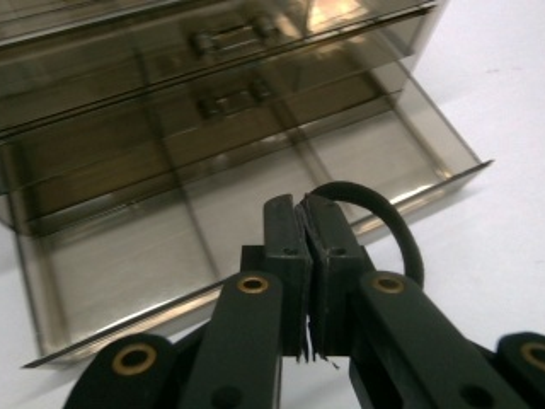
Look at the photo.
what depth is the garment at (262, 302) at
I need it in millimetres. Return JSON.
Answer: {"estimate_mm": null}
Tell me the distance from the viewpoint to pixel (435, 164). I need it in millimetres. Return JSON.
Answer: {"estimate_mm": 229}
is there a drawer cabinet here
Return JSON.
Answer: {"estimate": true}
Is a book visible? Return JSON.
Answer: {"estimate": false}
Depth estimate for the pulled-out drawer at (240, 224), please. I need it in millimetres. Return JSON.
Answer: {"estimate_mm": 201}
